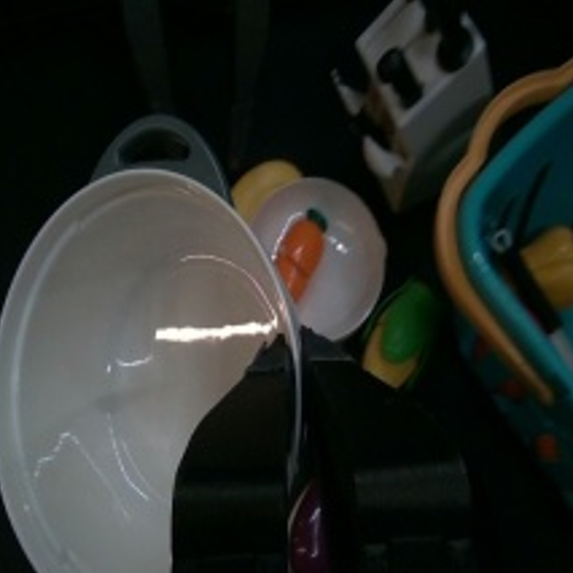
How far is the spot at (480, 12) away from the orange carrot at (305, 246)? 12.1 in.
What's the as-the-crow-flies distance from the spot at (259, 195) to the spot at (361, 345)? 5.3 in.
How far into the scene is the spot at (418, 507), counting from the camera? 2.8 in.
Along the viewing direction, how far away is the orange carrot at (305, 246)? 14.1 in.
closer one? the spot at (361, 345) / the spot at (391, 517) The spot at (391, 517).
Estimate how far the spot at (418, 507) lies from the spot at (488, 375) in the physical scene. 10.3 in.
